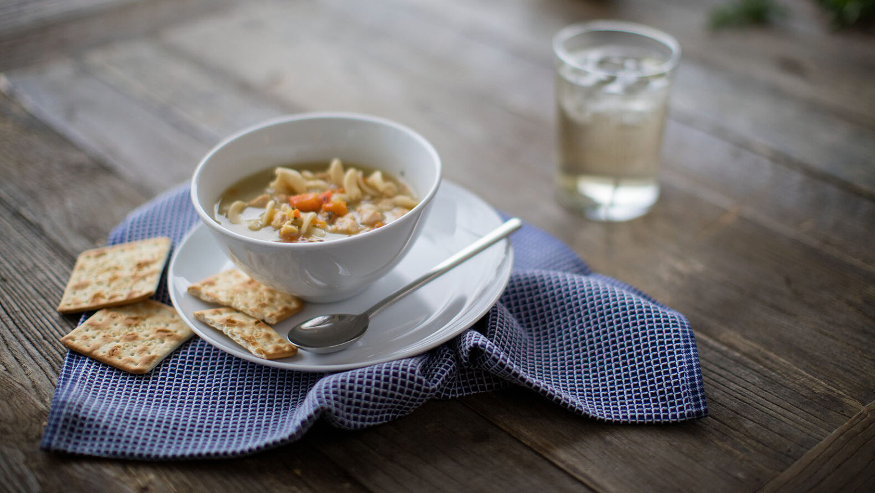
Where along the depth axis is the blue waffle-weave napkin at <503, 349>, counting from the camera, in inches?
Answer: 21.7 in.
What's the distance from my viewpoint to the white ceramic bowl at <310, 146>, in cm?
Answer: Approximately 62.7 cm.
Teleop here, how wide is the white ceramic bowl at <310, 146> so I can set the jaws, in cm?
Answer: Best guess: 13.1 cm.
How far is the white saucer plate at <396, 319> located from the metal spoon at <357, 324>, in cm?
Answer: 2.3 cm
